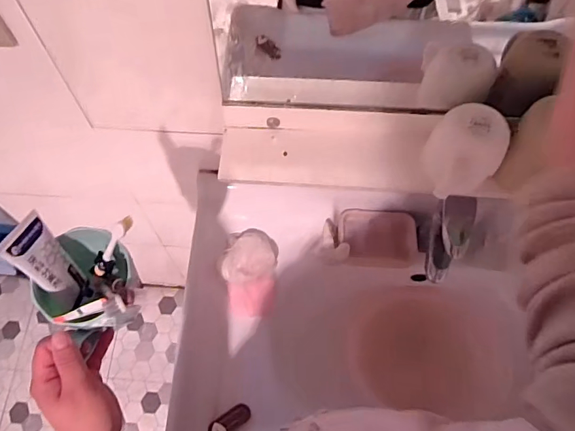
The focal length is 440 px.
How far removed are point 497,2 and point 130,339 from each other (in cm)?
150.4

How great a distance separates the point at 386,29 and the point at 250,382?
0.77 meters

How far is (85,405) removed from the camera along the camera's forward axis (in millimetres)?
368

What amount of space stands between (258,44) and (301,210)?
44.3cm

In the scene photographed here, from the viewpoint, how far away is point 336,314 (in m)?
0.79

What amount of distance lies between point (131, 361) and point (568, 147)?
1391 mm

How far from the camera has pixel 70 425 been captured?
1.188 feet

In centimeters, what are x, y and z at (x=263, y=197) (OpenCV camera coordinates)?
(-4.5, -3.3, 80.6)

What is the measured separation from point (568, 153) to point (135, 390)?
138.4 centimetres

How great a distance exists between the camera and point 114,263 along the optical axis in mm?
440

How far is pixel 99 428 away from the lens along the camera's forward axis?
37.5 centimetres

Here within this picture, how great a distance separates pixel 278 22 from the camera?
1025 millimetres

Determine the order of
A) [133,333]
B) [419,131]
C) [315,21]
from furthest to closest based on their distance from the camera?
[133,333]
[315,21]
[419,131]

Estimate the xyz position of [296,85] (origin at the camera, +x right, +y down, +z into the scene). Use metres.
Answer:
(0.012, -0.196, 0.678)

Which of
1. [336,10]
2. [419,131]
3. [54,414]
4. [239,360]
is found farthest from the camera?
[336,10]

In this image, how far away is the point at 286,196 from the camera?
31.83 inches

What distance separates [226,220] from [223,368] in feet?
0.83

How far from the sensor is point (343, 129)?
2.068 ft

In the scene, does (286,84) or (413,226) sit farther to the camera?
(413,226)

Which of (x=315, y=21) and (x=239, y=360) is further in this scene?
(x=315, y=21)

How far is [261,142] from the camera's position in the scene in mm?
625

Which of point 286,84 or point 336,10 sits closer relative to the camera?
point 286,84

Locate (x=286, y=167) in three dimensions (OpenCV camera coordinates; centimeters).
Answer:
(-0.3, -6.6, 61.8)
